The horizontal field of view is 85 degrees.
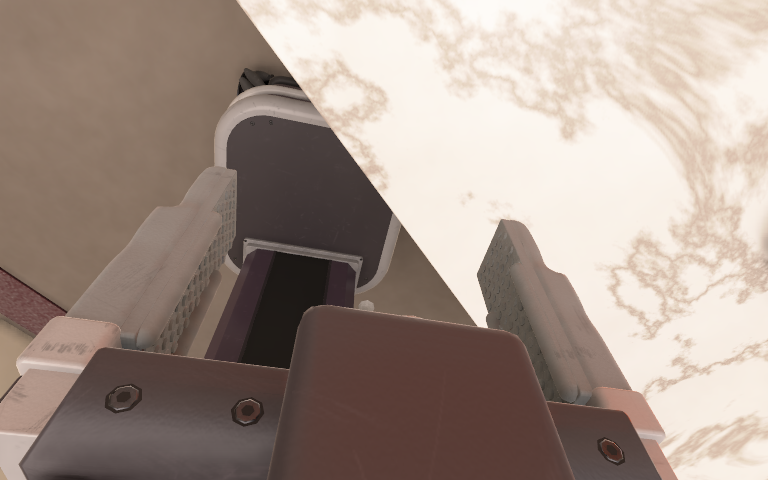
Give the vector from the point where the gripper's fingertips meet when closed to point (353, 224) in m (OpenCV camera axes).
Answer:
(-0.060, -0.029, 0.759)

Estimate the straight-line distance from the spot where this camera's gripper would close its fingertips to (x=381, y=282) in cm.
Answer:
118.6

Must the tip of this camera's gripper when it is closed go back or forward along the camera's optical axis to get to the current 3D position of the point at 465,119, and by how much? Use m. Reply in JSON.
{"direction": "forward", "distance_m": 0.124}

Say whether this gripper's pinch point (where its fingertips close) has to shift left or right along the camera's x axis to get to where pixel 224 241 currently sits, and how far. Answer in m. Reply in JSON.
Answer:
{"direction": "left", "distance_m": 0.047}

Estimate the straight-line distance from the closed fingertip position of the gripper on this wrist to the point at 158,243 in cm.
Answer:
7.3

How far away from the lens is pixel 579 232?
0.336m

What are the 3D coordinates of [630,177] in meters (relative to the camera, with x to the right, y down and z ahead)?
(0.180, -0.046, 0.308)

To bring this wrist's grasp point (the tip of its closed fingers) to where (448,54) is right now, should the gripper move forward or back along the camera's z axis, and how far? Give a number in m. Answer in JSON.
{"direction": "forward", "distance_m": 0.101}

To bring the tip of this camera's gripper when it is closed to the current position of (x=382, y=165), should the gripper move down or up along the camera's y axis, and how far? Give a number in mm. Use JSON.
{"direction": "up", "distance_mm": 48}

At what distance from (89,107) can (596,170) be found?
3.743 feet

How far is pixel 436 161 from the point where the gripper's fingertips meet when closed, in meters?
0.156

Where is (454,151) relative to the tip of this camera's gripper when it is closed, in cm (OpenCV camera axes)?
(5.5, -5.7, 13.7)

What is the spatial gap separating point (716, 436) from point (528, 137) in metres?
0.484

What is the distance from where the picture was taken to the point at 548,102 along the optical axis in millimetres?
276

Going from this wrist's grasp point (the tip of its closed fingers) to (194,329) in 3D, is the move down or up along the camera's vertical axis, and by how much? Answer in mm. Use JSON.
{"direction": "down", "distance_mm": 29}

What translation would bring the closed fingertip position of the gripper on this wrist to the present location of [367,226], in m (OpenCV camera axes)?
(-0.030, -0.024, 0.762)

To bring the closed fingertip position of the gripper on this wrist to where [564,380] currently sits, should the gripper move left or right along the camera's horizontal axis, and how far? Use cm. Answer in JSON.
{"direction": "right", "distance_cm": 4.8}

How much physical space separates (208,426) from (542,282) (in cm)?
9.9

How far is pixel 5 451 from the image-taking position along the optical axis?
67mm

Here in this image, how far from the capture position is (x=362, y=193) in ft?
2.865
